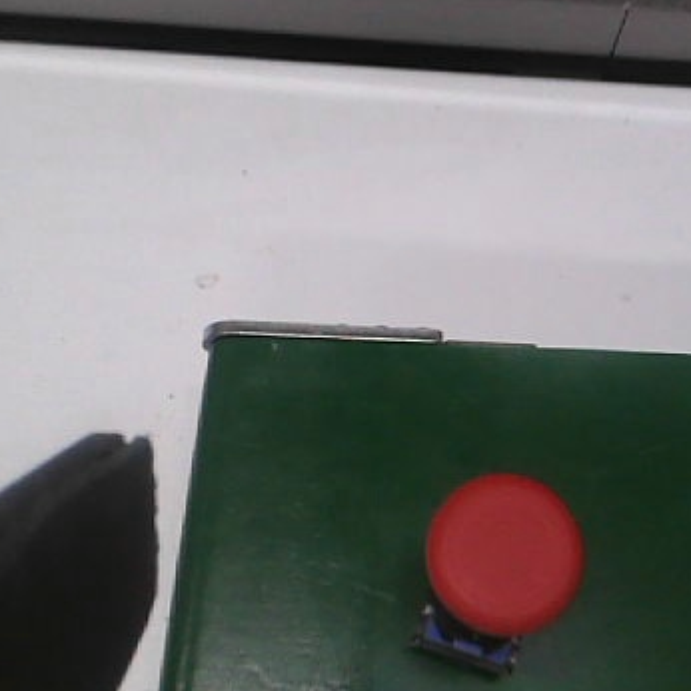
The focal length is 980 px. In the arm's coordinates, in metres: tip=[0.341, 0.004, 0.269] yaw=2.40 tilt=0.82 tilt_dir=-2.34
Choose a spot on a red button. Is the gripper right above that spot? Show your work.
Red button: at (504, 544)
Going straight down, the gripper lands at: (427, 681)
Error right in the picture: about 0.016 m
Error up in the picture: about 0.027 m
Picture right, in the arm's axes = (cos(yaw), sin(yaw)) = (cos(2.40), sin(2.40)) = (-0.737, 0.675)
Picture up, in the arm's axes = (-sin(yaw), cos(yaw)) = (-0.675, -0.737)
Move = error right * picture right + error up * picture up = 0.016 * (-0.737, 0.675) + 0.027 * (-0.675, -0.737) = (-0.030, -0.009) m
Goal = tip + move = (0.341, 0.004) + (-0.030, -0.009) = (0.311, -0.005) m
Length of the move = sqrt((-0.030)^2 + (-0.009)^2) = 0.031 m
Lined up (within 0.02 m)? 0.031 >= 0.02, so no
